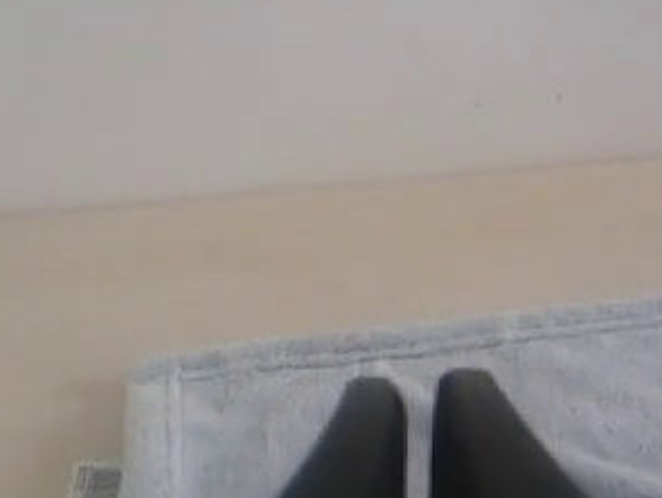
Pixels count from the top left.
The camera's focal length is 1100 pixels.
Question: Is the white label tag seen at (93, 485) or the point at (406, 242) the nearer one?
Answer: white label tag seen at (93, 485)

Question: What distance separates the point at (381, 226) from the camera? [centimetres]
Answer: 64.6

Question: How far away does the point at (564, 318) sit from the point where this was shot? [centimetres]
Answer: 52.7

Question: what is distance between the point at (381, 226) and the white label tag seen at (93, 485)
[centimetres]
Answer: 24.6

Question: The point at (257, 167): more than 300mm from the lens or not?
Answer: Yes.

